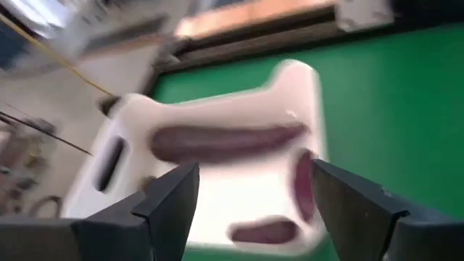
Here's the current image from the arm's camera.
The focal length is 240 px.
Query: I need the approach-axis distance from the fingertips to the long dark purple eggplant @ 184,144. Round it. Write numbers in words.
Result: twelve centimetres
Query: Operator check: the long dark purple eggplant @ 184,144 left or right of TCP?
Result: left
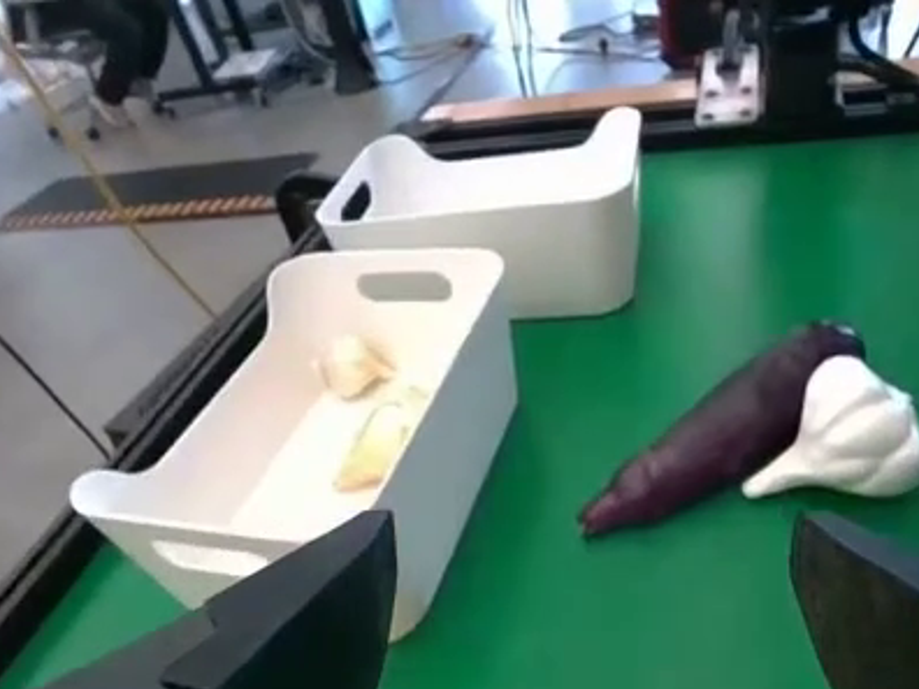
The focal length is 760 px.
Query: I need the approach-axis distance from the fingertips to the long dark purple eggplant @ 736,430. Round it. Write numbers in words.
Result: twenty-two centimetres
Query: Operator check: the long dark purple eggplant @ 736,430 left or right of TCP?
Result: right
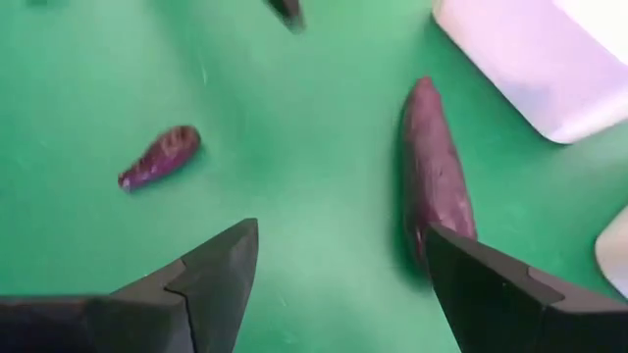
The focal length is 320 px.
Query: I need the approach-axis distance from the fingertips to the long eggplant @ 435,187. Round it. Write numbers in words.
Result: eight centimetres
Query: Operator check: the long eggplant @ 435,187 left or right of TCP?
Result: right
